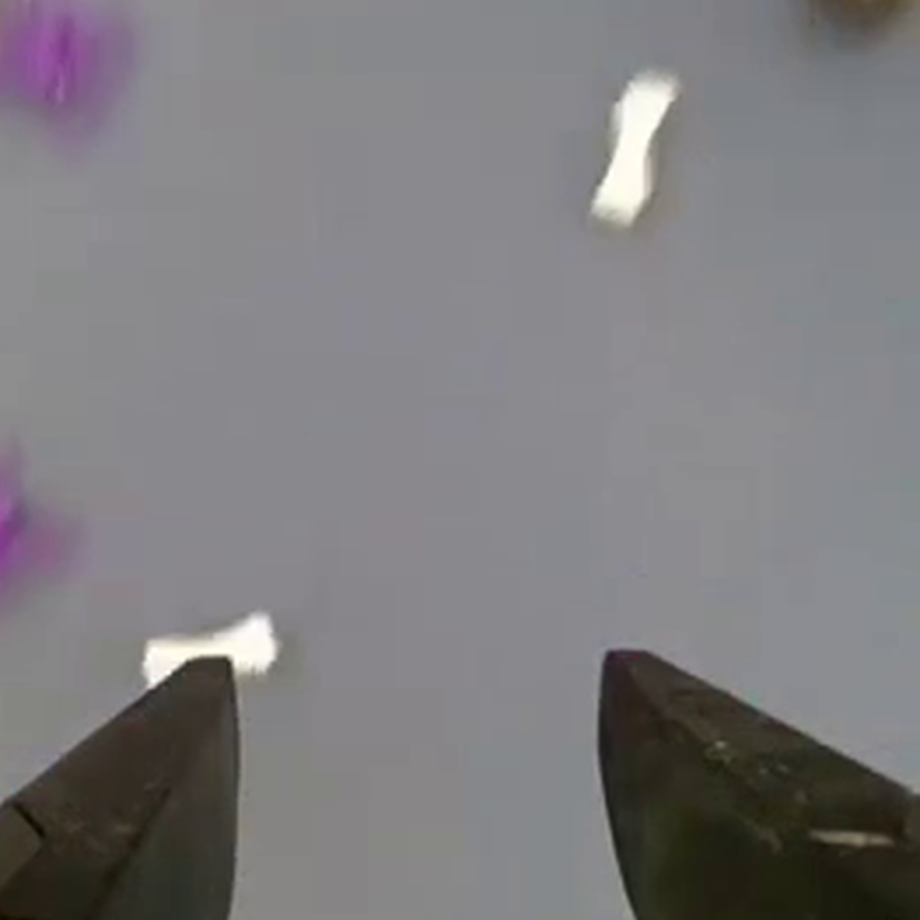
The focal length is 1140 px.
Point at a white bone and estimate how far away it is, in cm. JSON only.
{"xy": [648, 96], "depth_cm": 21.8}
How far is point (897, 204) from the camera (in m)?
0.219
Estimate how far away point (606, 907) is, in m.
0.216
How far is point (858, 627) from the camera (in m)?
0.216
